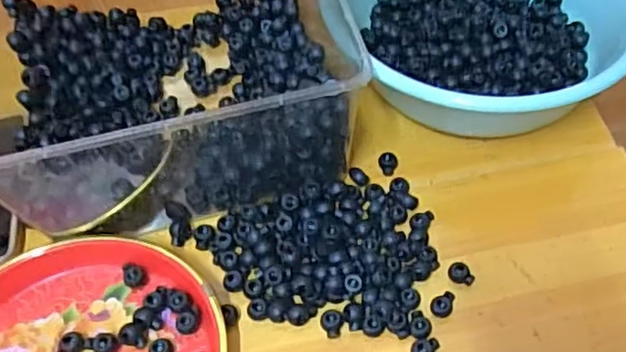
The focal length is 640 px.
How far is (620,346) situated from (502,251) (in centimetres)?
11.9

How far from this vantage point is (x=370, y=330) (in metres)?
0.485

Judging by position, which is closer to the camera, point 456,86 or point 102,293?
point 102,293

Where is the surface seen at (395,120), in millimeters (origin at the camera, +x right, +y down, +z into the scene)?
(81, -52, 603)

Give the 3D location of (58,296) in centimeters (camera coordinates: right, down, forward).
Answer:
(-20.1, 9.8, 53.5)

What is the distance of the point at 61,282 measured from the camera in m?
0.538

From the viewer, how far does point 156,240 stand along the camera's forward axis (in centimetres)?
54.5

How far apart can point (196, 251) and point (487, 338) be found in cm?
24.8

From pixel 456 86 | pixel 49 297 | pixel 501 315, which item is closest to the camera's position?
pixel 501 315

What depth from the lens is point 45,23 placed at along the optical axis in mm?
632

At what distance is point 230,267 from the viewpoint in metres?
0.525

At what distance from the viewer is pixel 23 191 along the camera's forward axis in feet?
1.681

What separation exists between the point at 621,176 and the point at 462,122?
151 millimetres

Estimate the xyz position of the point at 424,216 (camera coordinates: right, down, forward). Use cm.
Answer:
(9.7, 3.5, 53.5)

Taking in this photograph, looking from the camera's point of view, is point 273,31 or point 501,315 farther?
point 273,31

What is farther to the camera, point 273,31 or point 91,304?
point 273,31

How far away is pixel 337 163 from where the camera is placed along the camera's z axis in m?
0.548

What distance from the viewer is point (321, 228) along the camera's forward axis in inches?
20.68

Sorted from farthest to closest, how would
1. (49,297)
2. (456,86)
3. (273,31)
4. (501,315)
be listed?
1. (273,31)
2. (456,86)
3. (49,297)
4. (501,315)

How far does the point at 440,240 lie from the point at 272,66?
0.737 ft

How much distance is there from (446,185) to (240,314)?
0.690ft

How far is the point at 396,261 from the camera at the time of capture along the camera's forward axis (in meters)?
0.508

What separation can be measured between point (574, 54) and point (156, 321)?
45.1cm
